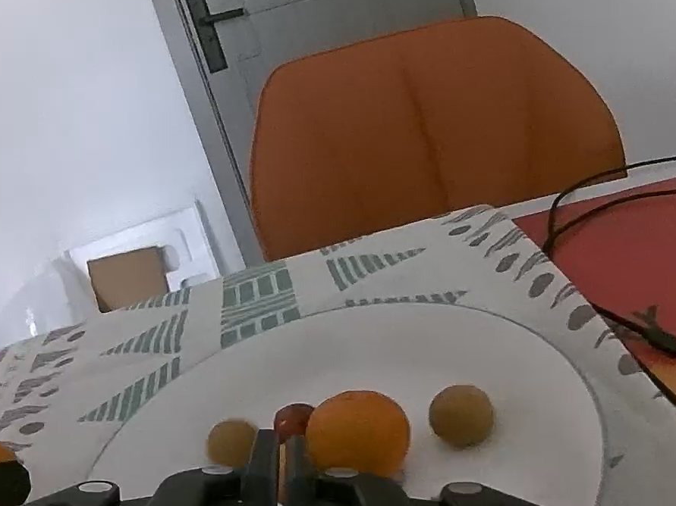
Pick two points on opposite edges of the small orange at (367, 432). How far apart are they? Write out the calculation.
Real size ≈ 4.1 cm
Endpoints: (308, 426), (410, 438)
Apparent size = √((410 − 308)² + (438 − 426)²) = 103 px
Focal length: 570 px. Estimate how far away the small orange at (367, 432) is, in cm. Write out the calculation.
Distance from the camera = focal length × real size ÷ apparent size = 570 × 4.1 ÷ 103 = 22.7 cm
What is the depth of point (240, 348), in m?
0.30
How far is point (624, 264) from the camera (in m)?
0.33
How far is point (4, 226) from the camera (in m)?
1.71
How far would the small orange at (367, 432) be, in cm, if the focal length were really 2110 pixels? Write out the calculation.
Distance from the camera = focal length × real size ÷ apparent size = 2110 × 4.1 ÷ 103 = 84.0 cm
